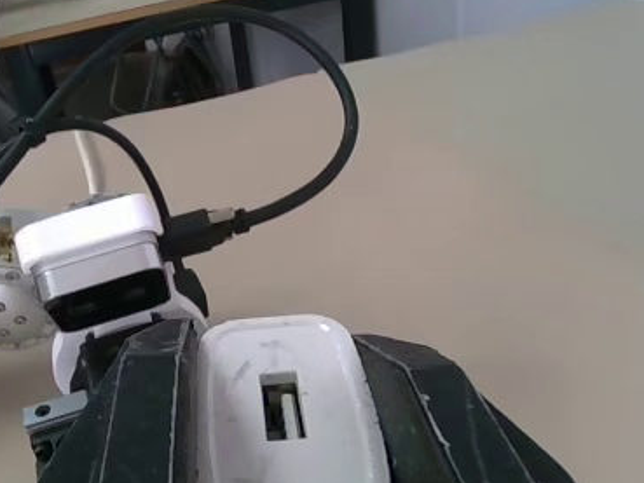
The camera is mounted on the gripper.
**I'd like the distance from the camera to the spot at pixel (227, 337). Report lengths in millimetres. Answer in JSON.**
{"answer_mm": 90}

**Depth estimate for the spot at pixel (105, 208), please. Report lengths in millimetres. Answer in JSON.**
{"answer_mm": 218}

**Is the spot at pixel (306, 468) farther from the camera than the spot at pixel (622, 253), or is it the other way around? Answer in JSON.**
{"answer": "spot at pixel (622, 253)"}

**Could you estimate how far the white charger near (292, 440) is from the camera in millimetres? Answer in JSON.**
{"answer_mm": 78}

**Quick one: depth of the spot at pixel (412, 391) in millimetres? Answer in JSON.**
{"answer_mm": 76}

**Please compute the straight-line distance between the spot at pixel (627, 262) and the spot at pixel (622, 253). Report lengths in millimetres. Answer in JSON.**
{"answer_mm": 9}

